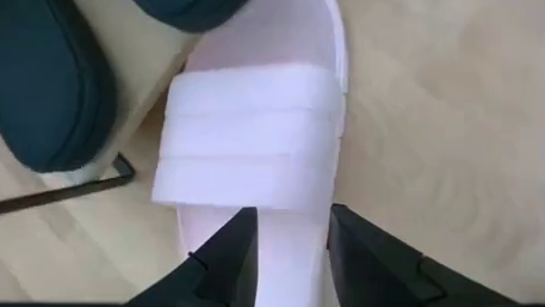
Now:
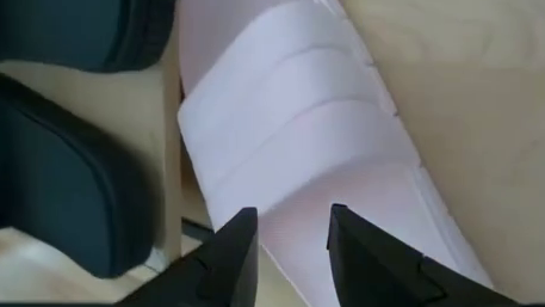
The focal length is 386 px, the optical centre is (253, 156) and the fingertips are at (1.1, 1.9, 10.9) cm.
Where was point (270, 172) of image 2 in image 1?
[233, 182]
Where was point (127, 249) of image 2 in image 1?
[68, 157]
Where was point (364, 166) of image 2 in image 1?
[297, 213]
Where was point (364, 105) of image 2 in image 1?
[323, 173]
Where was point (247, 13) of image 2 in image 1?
[278, 50]
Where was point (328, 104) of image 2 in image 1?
[301, 159]
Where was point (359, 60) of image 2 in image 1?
[336, 133]
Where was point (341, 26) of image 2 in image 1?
[340, 103]
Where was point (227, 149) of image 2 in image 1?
[208, 142]
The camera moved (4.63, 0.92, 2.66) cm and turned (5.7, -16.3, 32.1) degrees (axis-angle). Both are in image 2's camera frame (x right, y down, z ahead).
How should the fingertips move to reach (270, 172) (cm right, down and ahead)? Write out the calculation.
In image 1: (233, 182)
Lens distortion: small
With the camera's turn undone = (233, 182) rotated by (-5.7, 16.3, -32.1) degrees = (368, 197)
Parallax in x = 368 − 270 = 98 px
Pixels from centre = 368 − 253 = 115 px
Depth = (focal length × move right − pixels from centre × move ahead) / parallax = (386 × 4.63 − 115 × 2.66) / 98 = (1787.18 − 305.9) / 98 = 1481.28 / 98 = 15.1 cm
Right of the camera = (x − centre x) × depth / focal length = (270 − 253) × 15.1 / 386 = 0.7 cm
Down from the camera = (y − centre y) × depth / focal length = (172 − 156) × 15.1 / 386 = 0.6 cm
From the fingertips = (right, down, depth) − fingertips = (0.7, 0.6, 15.1) − (1.1, 1.9, 10.9) = (-0.4, -1.3, 4.2) cm
Between the fingers? no
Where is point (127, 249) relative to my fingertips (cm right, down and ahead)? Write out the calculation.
In image 1: (68, 157)
Lens distortion: small
With the camera's turn undone = (68, 157) rotated by (-5.7, 16.3, -32.1) degrees = (219, 255)
Parallax in x = 219 − 127 = 92 px
Pixels from centre = 219 − 253 = -34 px
Depth = (focal length × move right − pixels from centre × move ahead) / parallax = (386 × 4.63 − (-34) × 2.66) / 92 = (1787.18 − (-90.44)) / 92 = 1877.62 / 92 = 20.4 cm
Right of the camera = (x − centre x) × depth / focal length = (127 − 253) × 20.4 / 386 = -6.7 cm
Down from the camera = (y − centre y) × depth / focal length = (249 − 156) × 20.4 / 386 = 4.9 cm
From the fingertips = (right, down, depth) − fingertips = (-6.7, 4.9, 20.4) − (1.1, 1.9, 10.9) = (-7.8, 3.0, 9.5) cm
Between the fingers? no
